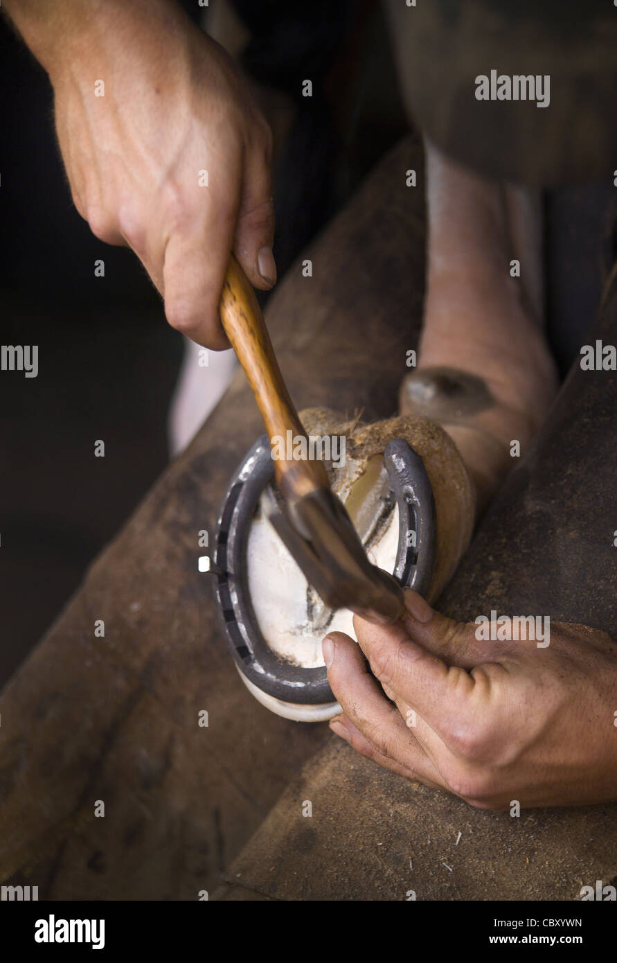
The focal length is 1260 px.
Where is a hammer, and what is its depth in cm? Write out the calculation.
Position in the image: (303, 476)
Opposite edges: (231, 257), (372, 621)
Size in pixels = sqrt((372 - 231)^2 + (621 - 257)^2) = 390 px
Real size: about 20.0 cm
Depth = focal length * real size / size in pixels = 1260 * 20.0 / 390 = 64.6 cm
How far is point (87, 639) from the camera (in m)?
0.91
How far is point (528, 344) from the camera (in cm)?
95.6
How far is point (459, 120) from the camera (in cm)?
100.9
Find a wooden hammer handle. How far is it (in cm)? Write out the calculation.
Position in the image: (266, 382)
Opposite edges: (231, 256), (306, 493)
Size in pixels = sqrt((306 - 231)^2 + (493 - 256)^2) = 249 px
Real size: about 13.3 cm
Depth = focal length * real size / size in pixels = 1260 * 13.3 / 249 = 67.3 cm
